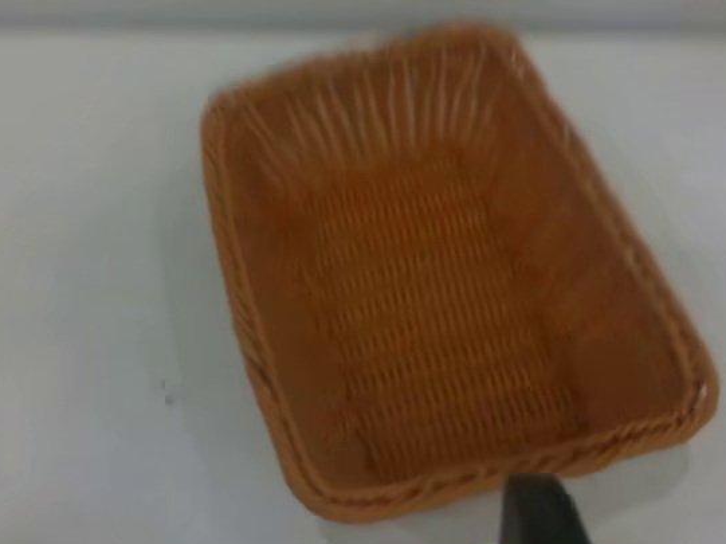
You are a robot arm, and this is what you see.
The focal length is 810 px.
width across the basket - 20.4 centimetres.
